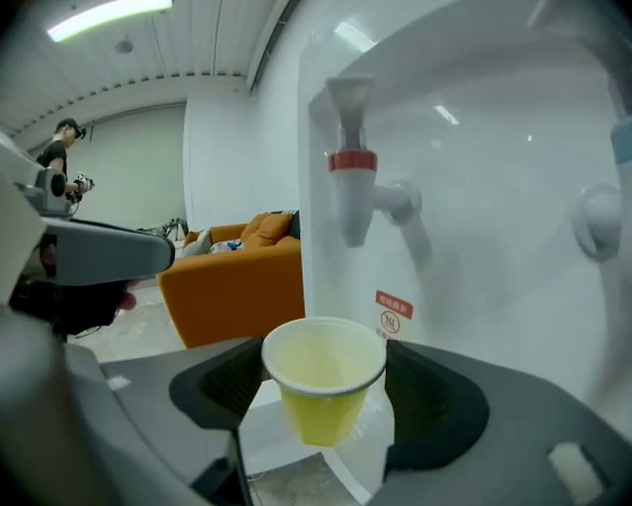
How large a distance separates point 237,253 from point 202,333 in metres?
0.260

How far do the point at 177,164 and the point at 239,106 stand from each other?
122.5 cm

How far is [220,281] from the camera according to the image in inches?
16.66

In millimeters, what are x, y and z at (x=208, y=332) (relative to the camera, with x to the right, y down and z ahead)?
(-317, 230, 430)

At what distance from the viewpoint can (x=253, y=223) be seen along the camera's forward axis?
1.631 meters

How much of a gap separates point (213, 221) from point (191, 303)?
2151 mm

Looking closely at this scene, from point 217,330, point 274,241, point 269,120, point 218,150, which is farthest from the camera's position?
point 218,150

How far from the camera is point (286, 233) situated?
1.024 m

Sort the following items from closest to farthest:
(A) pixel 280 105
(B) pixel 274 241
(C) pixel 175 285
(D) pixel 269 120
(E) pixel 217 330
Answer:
(C) pixel 175 285
(E) pixel 217 330
(B) pixel 274 241
(A) pixel 280 105
(D) pixel 269 120

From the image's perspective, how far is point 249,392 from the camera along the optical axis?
6.8cm

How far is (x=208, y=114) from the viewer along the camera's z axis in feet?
5.998

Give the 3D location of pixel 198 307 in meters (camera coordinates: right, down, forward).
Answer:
(-0.323, 0.147, 0.406)

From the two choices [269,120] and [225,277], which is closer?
[225,277]

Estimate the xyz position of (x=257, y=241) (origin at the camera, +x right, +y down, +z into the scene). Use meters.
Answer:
(-0.352, -0.072, 1.014)

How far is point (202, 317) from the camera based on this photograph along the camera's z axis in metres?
0.416

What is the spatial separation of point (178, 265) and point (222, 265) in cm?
11.6

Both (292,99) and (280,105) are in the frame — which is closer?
(292,99)

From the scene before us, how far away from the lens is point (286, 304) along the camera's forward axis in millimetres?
526

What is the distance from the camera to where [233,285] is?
1.444ft

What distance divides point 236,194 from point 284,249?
2.145 meters

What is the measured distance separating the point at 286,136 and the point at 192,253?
1381 mm

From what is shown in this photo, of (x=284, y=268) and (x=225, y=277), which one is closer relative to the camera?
(x=225, y=277)

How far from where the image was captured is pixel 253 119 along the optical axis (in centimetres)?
209.1
